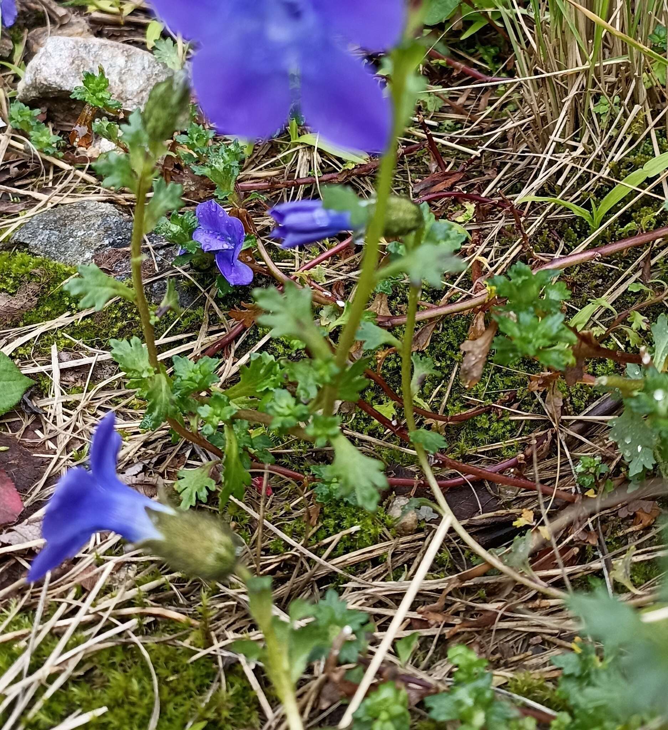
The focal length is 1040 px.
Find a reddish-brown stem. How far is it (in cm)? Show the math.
Pixel: (466, 466)
Endpoints: (357, 404), (574, 500)
Apparent size = √((574 - 357)² + (500 - 404)²) = 237 px
Real size ≈ 7.5 cm
Distance from the camera = focal length · real size / apparent size = 1040 · 7.5 / 237 = 32.9 cm
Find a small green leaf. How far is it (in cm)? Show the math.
Pixel: (233, 469)
Endpoints: (228, 423), (234, 496)
Apparent size = √((234 - 228)² + (496 - 423)²) = 73 px
Real size ≈ 2.2 cm
Distance from the camera = focal length · real size / apparent size = 1040 · 2.2 / 73 = 31.3 cm
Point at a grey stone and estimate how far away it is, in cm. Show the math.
Pixel: (87, 57)
Endpoints: (26, 69), (172, 72)
Apparent size = √((172 - 26)² + (72 - 69)²) = 146 px
Real size ≈ 6.5 cm
Distance from the camera = focal length · real size / apparent size = 1040 · 6.5 / 146 = 46.3 cm
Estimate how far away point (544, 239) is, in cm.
38.7
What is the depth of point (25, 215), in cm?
41.7
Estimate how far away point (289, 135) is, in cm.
43.6
